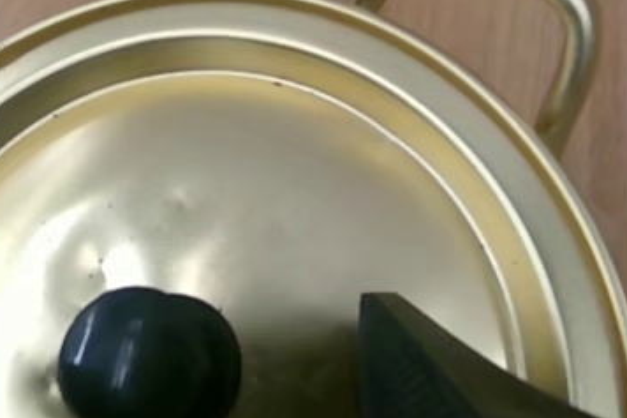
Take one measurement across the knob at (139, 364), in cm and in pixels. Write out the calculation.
Real span ~ 3.2 cm
Edges: (60, 347), (239, 387)
Span in the image = sqrt((239 - 60)**2 + (387 - 347)**2) = 183 px
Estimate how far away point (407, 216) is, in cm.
13.8
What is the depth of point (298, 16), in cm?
15.2
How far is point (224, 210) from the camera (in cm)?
14.3
